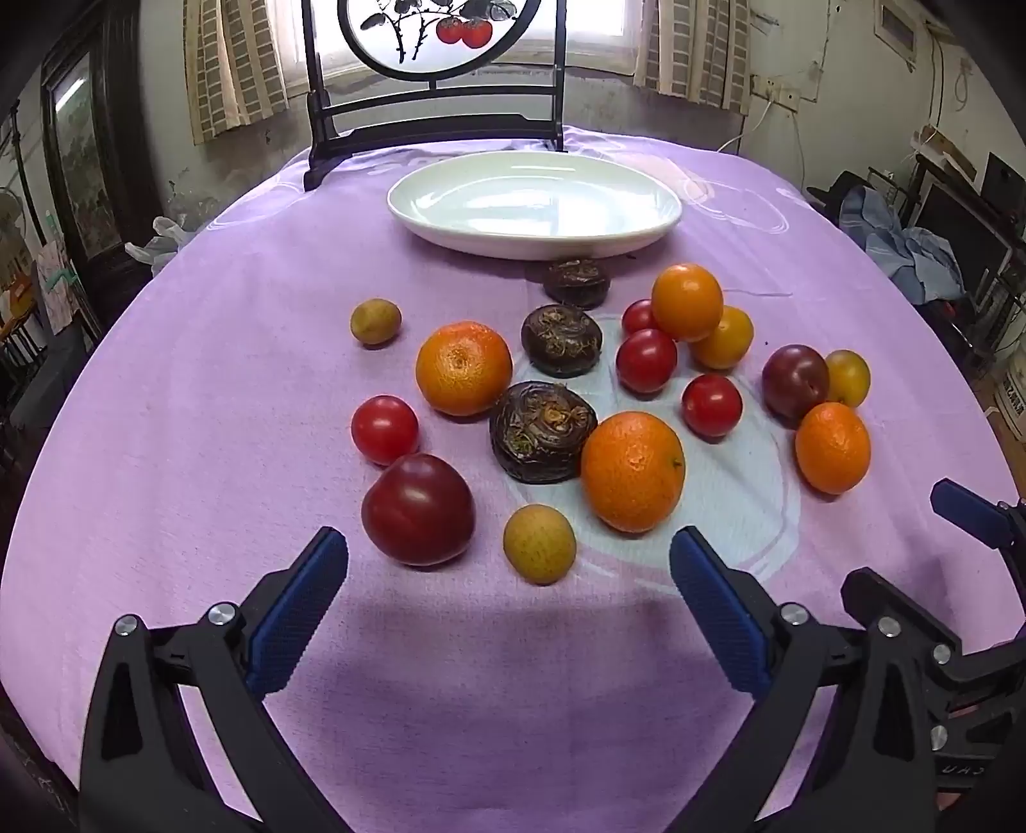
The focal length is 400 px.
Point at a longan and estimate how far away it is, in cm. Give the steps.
Position in the image: (538, 544)
Endpoints: (514, 569), (566, 517)
Span in pixels = sqrt((566 - 514)**2 + (569 - 517)**2) = 74 px
Physical span ~ 2.5 cm
Depth = focal length * physical span / span in pixels = 400 * 2.5 / 74 = 13.5 cm
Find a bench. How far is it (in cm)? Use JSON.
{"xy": [192, 384], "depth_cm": 19.5}
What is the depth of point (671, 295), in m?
0.167
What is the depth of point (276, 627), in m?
0.065
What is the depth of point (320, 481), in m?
0.160
